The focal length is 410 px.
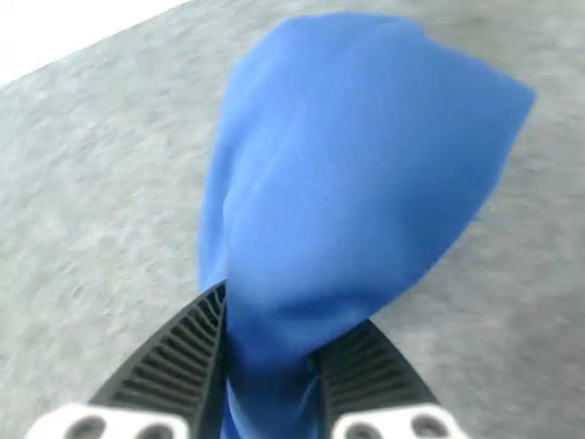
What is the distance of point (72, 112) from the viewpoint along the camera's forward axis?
0.350 meters

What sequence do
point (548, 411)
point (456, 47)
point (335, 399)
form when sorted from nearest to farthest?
point (335, 399) < point (548, 411) < point (456, 47)

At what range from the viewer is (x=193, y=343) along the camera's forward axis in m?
0.099

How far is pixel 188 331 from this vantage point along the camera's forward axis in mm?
102

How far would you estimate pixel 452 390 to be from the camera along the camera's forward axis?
0.784 ft

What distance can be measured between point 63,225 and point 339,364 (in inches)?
12.25

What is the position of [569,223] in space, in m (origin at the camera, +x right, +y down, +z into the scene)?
(0.158, 0.002, 0.244)

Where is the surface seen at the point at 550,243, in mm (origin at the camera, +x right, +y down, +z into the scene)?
(147, 14, 243)

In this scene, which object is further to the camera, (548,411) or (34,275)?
(34,275)

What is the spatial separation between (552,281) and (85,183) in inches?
13.35

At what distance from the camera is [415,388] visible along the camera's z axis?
0.086 meters

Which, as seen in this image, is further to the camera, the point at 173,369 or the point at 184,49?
the point at 184,49

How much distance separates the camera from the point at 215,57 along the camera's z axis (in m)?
0.323

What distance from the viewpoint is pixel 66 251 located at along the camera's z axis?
12.90 inches

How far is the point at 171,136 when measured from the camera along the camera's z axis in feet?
1.053

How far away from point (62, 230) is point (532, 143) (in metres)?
0.347

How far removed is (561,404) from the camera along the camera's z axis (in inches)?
8.92

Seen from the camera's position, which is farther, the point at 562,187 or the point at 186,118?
the point at 186,118

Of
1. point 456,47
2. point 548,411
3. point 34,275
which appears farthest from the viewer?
point 34,275

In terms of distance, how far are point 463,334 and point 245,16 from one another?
0.910 feet

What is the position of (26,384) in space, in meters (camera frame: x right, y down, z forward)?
(-0.211, 0.127, 0.318)

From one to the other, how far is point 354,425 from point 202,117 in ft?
0.921

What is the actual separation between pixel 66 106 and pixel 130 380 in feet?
1.116
